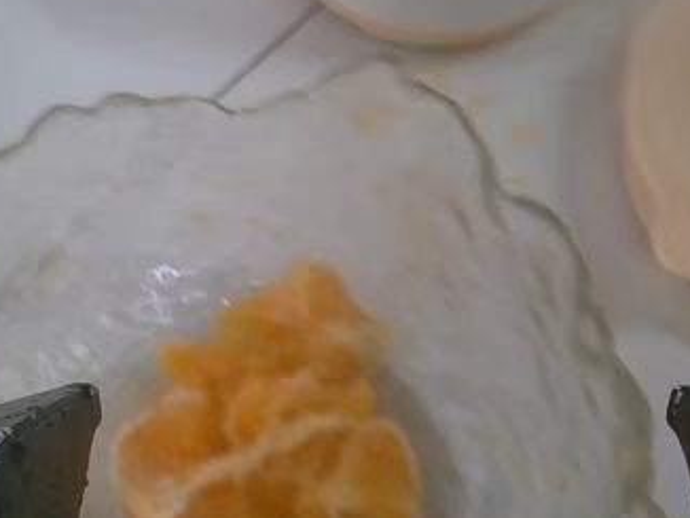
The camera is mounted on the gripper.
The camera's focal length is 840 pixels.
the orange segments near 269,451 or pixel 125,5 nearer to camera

orange segments near 269,451

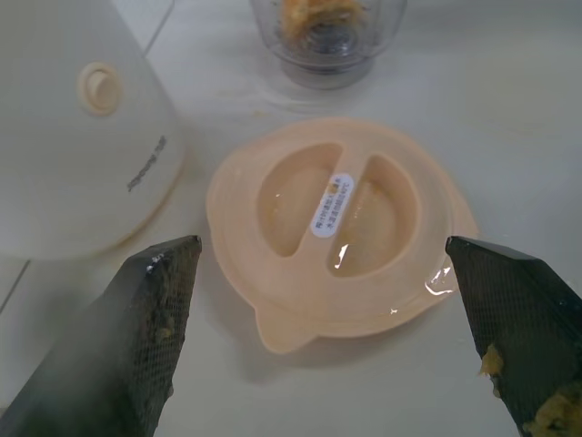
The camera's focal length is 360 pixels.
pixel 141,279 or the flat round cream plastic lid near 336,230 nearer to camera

pixel 141,279

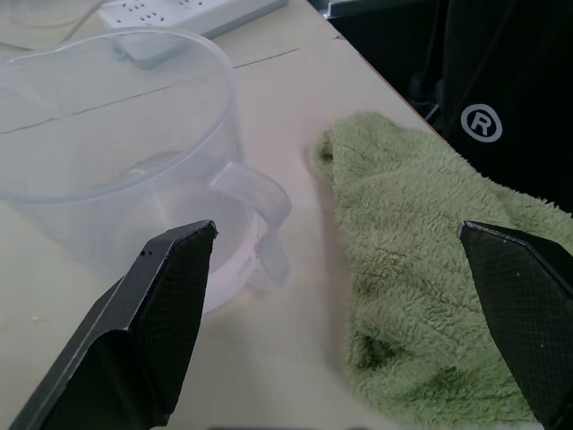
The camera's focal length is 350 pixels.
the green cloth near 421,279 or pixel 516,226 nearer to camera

green cloth near 421,279

